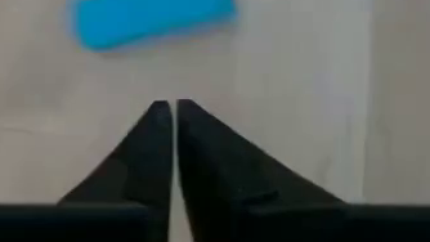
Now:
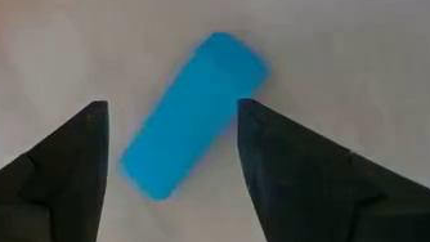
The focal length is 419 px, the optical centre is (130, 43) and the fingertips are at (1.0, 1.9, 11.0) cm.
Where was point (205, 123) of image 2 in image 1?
[157, 17]
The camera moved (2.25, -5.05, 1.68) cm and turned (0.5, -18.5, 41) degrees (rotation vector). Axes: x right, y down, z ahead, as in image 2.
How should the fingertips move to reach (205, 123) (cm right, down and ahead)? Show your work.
In image 1: (157, 17)
Lens distortion: small
With the camera's turn undone = (157, 17) rotated by (-0.5, 18.5, -41) degrees = (264, -42)
Shift in y = -42 - 123 = -165 px
Pixels from centre = -42 - 43 = -85 px
Depth = (focal length * move down - pixels from centre * move ahead) / shift = (419 * (-5.05) - (-85) * 1.68) / (-165) = (-2115.95 - (-142.8)) / (-165) = -1973.15 / (-165) = 12.0 cm
Right of the camera = (x - centre x) * depth / focal length = (205 - 130) * 12.0 / 419 = 2.1 cm
Down from the camera = (y - centre y) * depth / focal length = (123 - 43) * 12.0 / 419 = 2.3 cm
From the fingertips = (right, down, depth) - fingertips = (2.1, 2.3, 12.0) - (1.0, 1.9, 11.0) = (1.1, 0.4, 1.0) cm
If I closed now, would that point be between the fingertips? maybe
